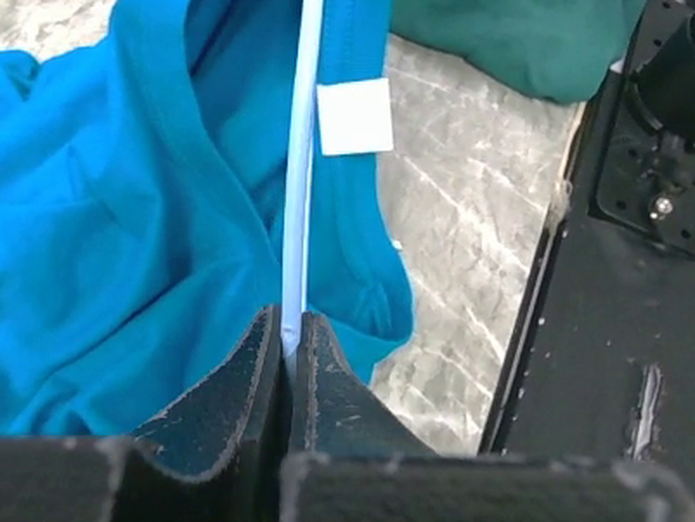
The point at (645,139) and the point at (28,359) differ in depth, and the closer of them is the point at (28,359).
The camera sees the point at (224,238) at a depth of 28.9 centimeters.
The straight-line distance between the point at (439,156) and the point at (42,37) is 23.5 centimeters.
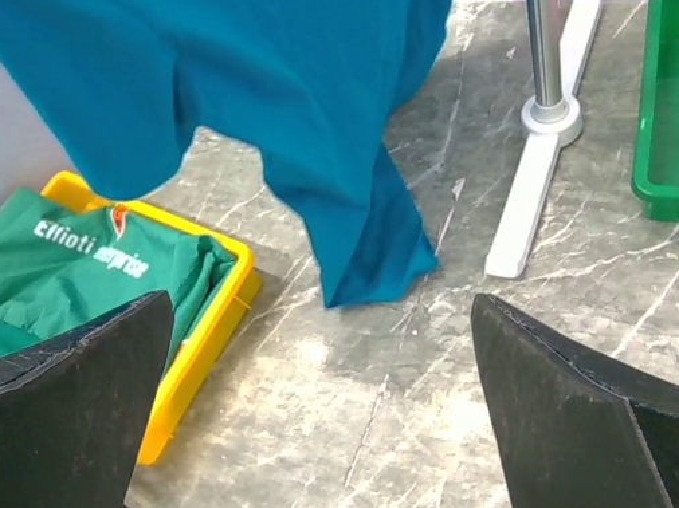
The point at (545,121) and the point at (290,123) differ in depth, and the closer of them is the point at (290,123).
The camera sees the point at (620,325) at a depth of 43.9 centimeters.
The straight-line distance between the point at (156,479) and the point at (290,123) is 37.5 centimeters.
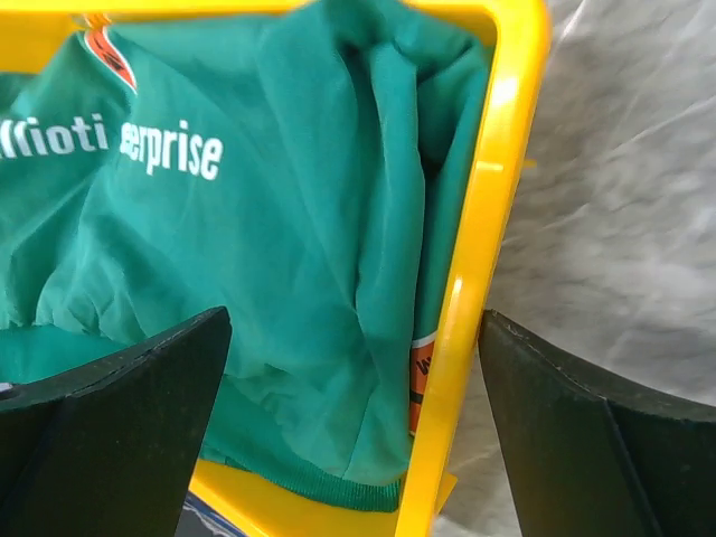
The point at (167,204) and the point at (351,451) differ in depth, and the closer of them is the point at (351,451).
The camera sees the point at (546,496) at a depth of 9.3 centimeters.
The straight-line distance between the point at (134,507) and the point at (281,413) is 12.6 centimeters.
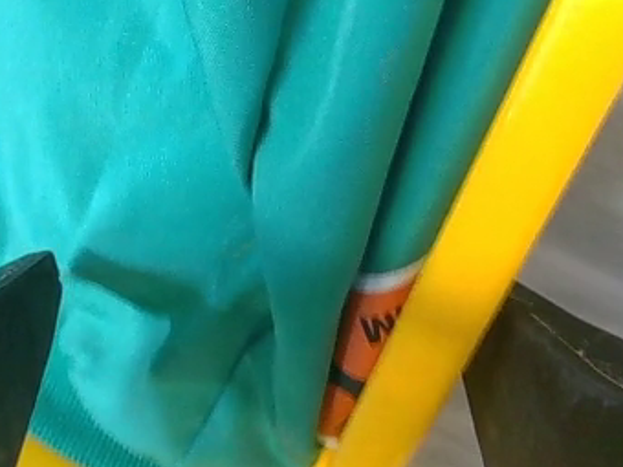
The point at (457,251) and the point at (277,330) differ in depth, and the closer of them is the point at (457,251).
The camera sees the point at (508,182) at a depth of 10.7 centimeters.
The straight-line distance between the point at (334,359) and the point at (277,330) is 1.3 centimeters.
